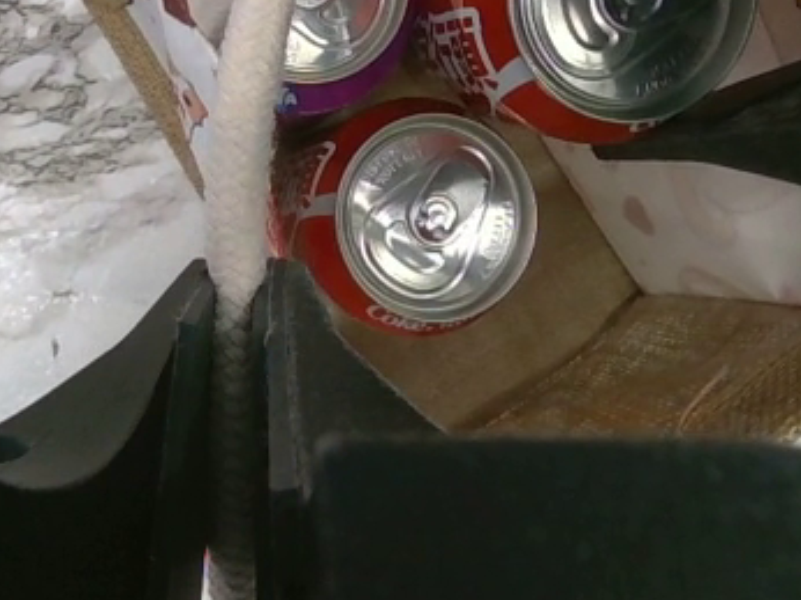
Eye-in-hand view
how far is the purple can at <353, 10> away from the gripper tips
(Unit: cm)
around 10.7cm
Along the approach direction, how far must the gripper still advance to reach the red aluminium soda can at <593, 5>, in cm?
around 7.2cm
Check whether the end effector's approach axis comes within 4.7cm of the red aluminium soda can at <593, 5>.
nope
